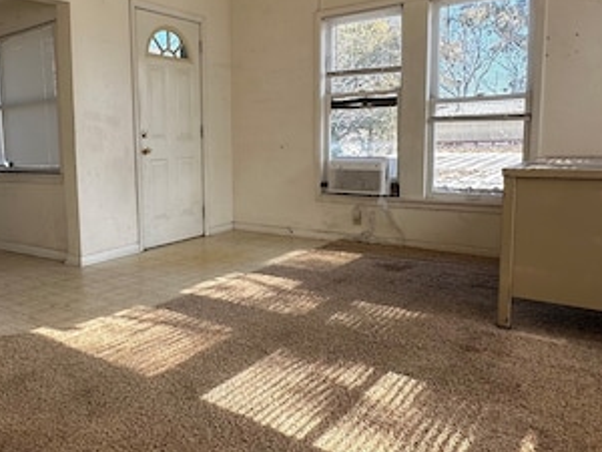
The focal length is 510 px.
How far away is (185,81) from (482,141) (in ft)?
9.21

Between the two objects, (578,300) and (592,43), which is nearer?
(578,300)

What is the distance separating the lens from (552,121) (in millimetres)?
4243

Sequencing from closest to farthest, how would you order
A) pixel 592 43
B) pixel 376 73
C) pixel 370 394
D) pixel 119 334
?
pixel 370 394 → pixel 119 334 → pixel 592 43 → pixel 376 73

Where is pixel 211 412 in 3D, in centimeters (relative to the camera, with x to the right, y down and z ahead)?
(-36, 70, 194)

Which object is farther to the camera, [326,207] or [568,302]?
[326,207]

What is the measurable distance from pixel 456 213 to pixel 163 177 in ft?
8.88

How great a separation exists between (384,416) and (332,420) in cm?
20

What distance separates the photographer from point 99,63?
403cm

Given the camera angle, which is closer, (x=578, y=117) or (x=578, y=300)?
(x=578, y=300)

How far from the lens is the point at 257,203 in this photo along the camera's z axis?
5.64 m

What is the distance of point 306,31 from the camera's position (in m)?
5.04

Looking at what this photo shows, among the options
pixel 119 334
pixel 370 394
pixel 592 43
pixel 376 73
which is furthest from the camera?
pixel 376 73

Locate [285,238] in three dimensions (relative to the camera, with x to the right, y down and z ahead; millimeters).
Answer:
(-225, 106, 5412)

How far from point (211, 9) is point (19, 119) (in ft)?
7.58

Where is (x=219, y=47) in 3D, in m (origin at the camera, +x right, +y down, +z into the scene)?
(-0.93, -1.95, 5.33)

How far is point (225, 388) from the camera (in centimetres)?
213

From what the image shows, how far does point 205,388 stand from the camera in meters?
2.12

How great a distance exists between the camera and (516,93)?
4.39 metres

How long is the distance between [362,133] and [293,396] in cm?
339

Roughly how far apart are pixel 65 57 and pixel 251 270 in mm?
2321

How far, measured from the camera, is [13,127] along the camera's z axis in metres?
4.74

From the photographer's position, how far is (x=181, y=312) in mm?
3023
